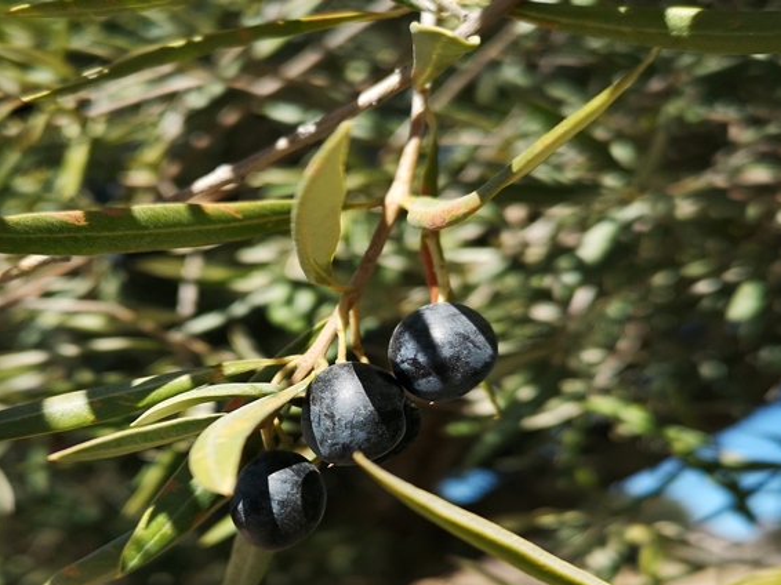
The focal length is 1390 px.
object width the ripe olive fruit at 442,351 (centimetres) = 1.3
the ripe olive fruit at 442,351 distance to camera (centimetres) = 17.5
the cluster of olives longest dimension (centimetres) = 4.0
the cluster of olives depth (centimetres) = 17.0
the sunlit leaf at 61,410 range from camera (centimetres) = 18.3
